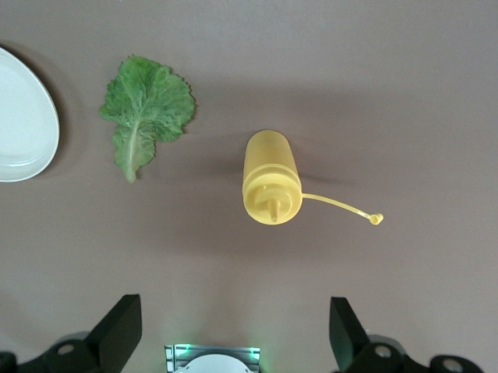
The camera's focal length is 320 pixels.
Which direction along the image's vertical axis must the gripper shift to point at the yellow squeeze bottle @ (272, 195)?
Up.
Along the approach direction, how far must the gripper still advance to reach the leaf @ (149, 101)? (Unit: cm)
Around 29.3 cm.
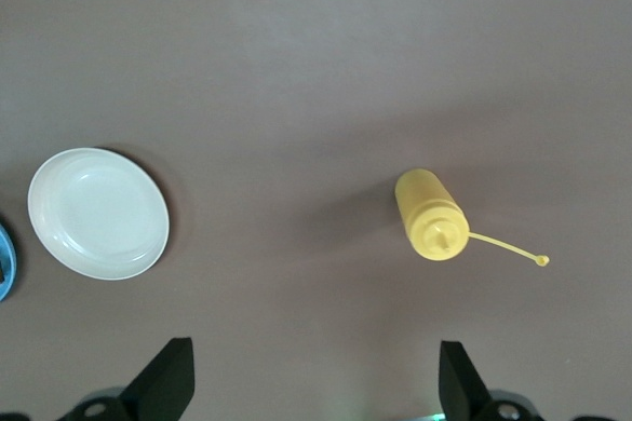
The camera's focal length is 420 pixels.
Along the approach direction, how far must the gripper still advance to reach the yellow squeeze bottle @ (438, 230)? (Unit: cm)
Around 25.1 cm.
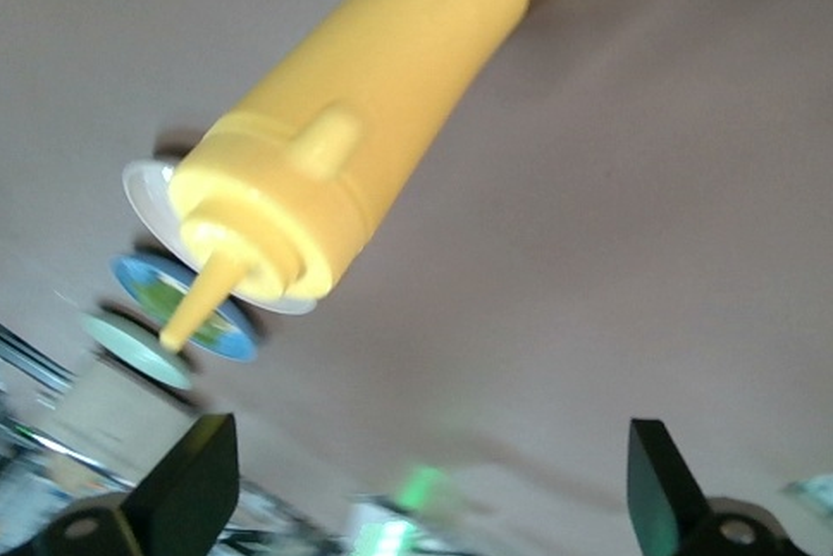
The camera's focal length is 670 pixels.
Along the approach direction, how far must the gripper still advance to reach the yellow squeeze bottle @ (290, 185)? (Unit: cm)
Around 3.4 cm.
